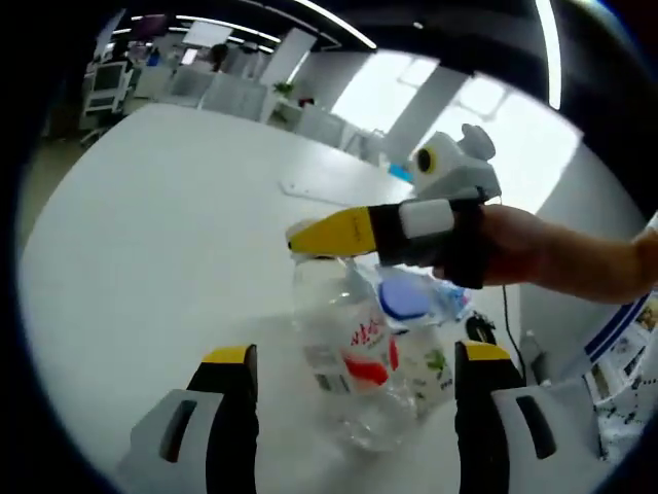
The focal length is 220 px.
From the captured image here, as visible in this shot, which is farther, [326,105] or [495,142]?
[326,105]

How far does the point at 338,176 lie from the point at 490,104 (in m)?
2.766

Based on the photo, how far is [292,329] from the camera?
193mm

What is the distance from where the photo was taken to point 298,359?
0.173m

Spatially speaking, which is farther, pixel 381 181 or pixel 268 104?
pixel 268 104

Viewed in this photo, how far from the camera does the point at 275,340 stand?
0.175 m

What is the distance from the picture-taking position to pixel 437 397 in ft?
0.523

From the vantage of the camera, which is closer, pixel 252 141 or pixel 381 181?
pixel 252 141

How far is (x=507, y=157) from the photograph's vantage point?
1.850m

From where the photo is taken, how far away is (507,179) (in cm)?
188.4

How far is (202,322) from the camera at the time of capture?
0.473 feet

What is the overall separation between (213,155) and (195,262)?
0.966ft

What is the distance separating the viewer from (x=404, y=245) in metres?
0.121

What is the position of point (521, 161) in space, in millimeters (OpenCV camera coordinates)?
(1942, -1045, 1726)

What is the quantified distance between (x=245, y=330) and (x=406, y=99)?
3.667 m

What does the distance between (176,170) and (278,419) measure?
371mm

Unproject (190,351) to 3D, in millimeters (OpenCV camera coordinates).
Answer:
(-121, 74, 121)
